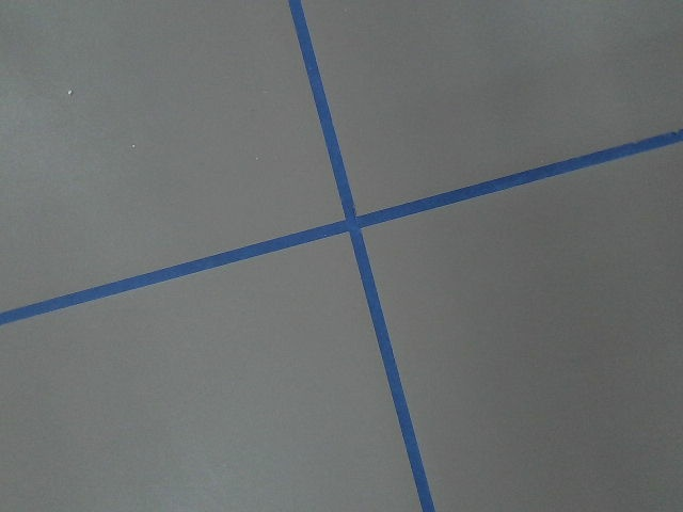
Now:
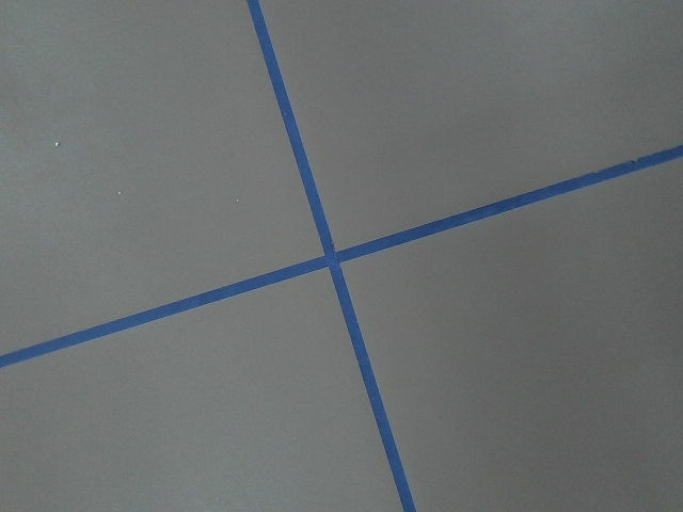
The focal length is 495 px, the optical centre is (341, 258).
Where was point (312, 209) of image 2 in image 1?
[334, 171]
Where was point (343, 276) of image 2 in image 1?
[363, 242]
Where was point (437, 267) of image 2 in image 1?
[462, 236]
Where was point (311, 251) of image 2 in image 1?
[331, 215]
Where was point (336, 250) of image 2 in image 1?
[357, 214]
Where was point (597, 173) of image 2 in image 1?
[634, 144]
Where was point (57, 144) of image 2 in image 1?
[70, 93]
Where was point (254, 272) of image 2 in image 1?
[271, 234]
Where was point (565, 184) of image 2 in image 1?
[600, 154]
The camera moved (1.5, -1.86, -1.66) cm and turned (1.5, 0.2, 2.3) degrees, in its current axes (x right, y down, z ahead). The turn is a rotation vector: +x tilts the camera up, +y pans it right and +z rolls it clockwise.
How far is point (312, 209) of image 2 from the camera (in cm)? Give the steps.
Same point in image 1: (334, 171)
Lens distortion: small
With the camera's turn undone = (334, 171) rotated by (-1.5, -0.2, -2.3) degrees = (329, 185)
Shift in y = 185 − 209 = -24 px
Pixels from centre = 185 − 258 = -73 px
Depth = (focal length × move down − pixels from centre × move ahead) / shift = (495 × (-1.86) − (-73) × (-1.66)) / (-24) = (-920.7 − 121.18) / (-24) = -1041.88 / (-24) = 43.4 cm
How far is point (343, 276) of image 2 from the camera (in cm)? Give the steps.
Same point in image 1: (363, 242)
Lens distortion: small
With the camera's turn undone = (363, 242) rotated by (-1.5, -0.2, -2.3) degrees = (361, 254)
Shift in y = 254 − 276 = -22 px
Pixels from centre = 254 − 258 = -4 px
Depth = (focal length × move down − pixels from centre × move ahead) / shift = (495 × (-1.86) − (-4) × (-1.66)) / (-22) = (-920.7 − 6.64) / (-22) = -927.34 / (-22) = 42.2 cm
